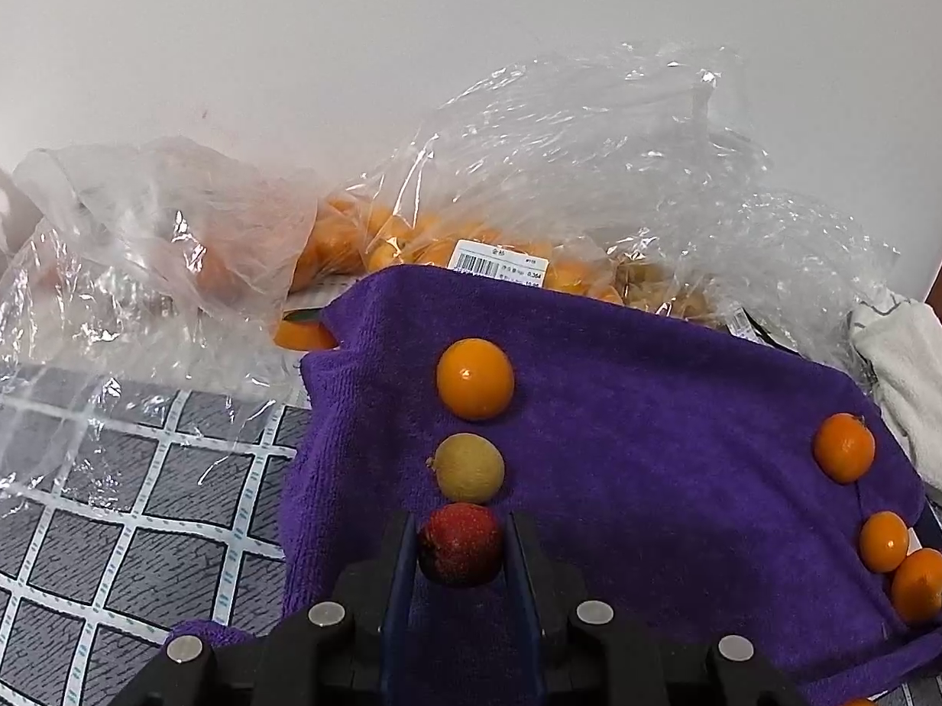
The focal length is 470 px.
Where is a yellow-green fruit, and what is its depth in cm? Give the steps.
Pixel: (467, 465)
Endpoints: (441, 443), (494, 495)
Size in the image = √((494 − 441)² + (495 − 443)²) = 74 px
Physical size ≈ 2.6 cm
Depth = focal length × physical size / size in the image = 470 × 2.6 / 74 = 16.5 cm
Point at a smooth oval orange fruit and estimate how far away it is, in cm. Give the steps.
Pixel: (476, 382)
Endpoints: (475, 338), (475, 420)
Size in the image = 420 − 338 = 82 px
Physical size ≈ 3.4 cm
Depth = focal length × physical size / size in the image = 470 × 3.4 / 82 = 19.5 cm
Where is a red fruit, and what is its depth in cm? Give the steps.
Pixel: (464, 537)
Endpoints: (460, 503), (460, 586)
Size in the image = 586 − 503 = 83 px
Physical size ≈ 2.1 cm
Depth = focal length × physical size / size in the image = 470 × 2.1 / 83 = 11.9 cm
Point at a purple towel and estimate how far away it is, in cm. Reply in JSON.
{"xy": [655, 445], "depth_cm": 21.2}
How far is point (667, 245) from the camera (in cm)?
30.4
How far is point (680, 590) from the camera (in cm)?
15.3
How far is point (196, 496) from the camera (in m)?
0.148
